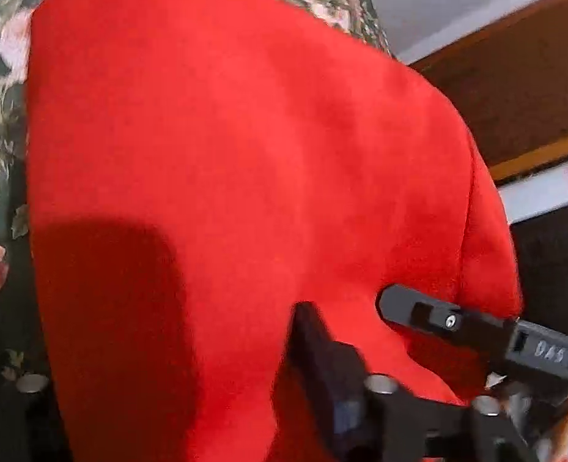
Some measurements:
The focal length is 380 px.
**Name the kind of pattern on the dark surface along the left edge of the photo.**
A pale floral or leafy print

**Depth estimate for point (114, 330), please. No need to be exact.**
Close to 8cm.

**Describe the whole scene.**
A large piece of smooth red fabric fills most of the view, with a shadow falling across its lower left part. Black and grey gripper parts reach in from the bottom and the right. Behind the fabric are a dark patterned surface on the left and brown and pale bands in the upper right.

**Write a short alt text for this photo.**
A close-up of bright red fabric with dark gripper parts at the lower edge of the view.

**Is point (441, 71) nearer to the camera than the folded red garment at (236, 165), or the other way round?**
The folded red garment at (236, 165) is nearer.

